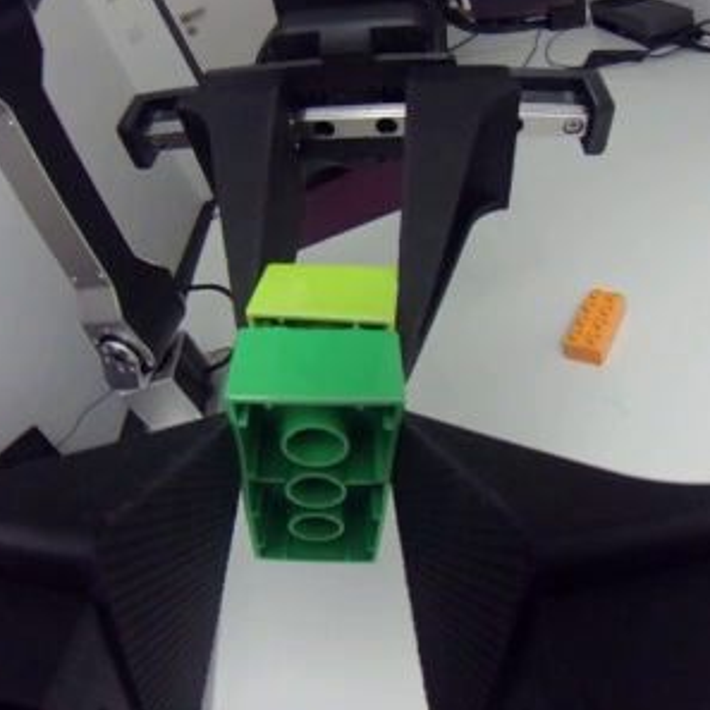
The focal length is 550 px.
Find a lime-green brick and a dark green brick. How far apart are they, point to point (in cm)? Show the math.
Lime-green brick: at (319, 300), depth ≈ 12.0 cm
Dark green brick: at (314, 450), depth ≈ 11.0 cm
Gap in the image plane ≈ 3.1 cm
Depth gap = 12.0 − 11.0 = 1.0 cm
Straight-line distance = √(gap in the image plane² + depth gap²) = √(3.1² + 1.0²) = 3.3 cm
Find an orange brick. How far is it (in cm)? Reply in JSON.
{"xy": [594, 326], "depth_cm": 39.7}
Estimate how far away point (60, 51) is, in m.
2.125
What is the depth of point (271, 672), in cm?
29.1
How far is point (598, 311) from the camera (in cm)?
40.4
